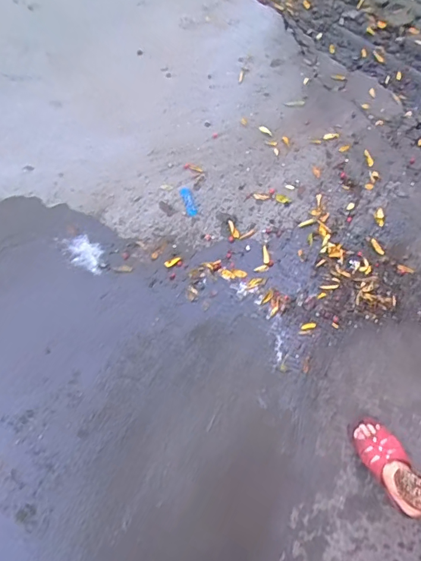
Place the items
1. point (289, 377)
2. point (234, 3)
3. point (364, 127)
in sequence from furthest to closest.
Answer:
point (234, 3) → point (364, 127) → point (289, 377)

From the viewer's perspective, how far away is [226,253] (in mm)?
1233

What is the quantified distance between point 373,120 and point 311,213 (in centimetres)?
50.2

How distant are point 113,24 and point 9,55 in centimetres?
40.1

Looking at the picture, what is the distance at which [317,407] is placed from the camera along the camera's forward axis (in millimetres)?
1066

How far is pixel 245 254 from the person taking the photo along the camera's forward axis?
1238 mm

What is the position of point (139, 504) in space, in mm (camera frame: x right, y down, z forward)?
(-160, 504, 942)

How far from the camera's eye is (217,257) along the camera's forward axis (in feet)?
4.022

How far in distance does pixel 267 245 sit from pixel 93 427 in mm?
693

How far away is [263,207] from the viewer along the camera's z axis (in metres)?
1.312

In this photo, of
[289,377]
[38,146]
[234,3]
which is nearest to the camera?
[289,377]

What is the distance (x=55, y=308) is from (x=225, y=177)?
65.2 cm

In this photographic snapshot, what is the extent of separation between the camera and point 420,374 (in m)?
1.138

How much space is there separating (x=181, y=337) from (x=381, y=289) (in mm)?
595

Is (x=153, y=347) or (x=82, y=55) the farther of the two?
(x=82, y=55)

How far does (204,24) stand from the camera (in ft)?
5.212

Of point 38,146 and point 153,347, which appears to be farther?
point 38,146

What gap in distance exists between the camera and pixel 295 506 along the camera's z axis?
3.198 ft

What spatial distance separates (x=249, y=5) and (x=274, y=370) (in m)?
1.451

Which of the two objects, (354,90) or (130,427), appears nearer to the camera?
(130,427)

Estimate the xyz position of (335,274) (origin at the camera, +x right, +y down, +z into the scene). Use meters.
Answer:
(0.367, -0.017, 1.229)

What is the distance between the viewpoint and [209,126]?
4.699 ft

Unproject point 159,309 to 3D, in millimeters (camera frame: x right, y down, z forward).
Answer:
(-141, 80, 1161)
